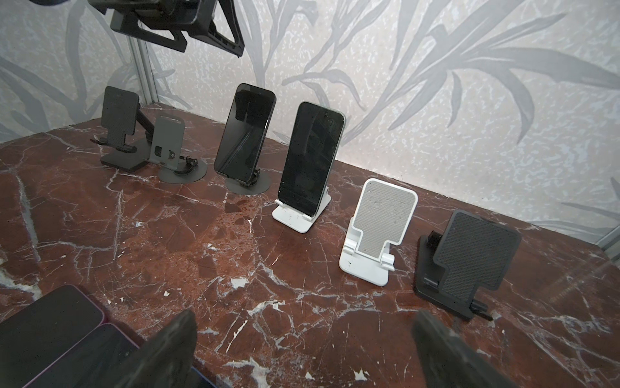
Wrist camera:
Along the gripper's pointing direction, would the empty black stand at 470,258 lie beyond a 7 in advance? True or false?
False.
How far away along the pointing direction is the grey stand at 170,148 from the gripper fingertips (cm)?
Approx. 30 cm.
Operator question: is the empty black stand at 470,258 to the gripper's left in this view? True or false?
False.
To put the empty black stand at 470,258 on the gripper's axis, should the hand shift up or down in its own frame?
Down.
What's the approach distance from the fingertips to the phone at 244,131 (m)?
Approx. 0.31 m.
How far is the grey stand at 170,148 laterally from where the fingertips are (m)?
Left 0.23 m.
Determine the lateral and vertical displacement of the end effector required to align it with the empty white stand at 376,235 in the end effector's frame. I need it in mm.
Right 94 mm; down 84 mm.
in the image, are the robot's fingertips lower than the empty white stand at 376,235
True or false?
True.
